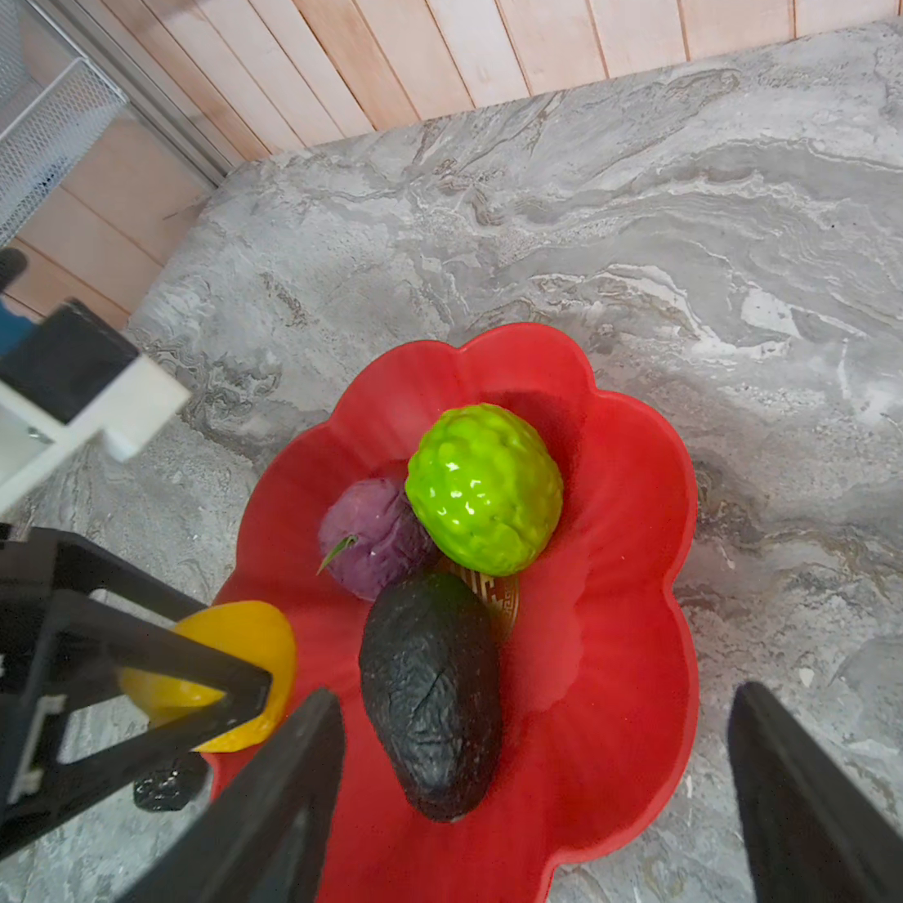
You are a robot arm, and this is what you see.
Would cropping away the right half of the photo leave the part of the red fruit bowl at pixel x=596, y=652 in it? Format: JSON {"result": "no"}
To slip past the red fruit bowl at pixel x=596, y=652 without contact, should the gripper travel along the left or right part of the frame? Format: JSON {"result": "left"}
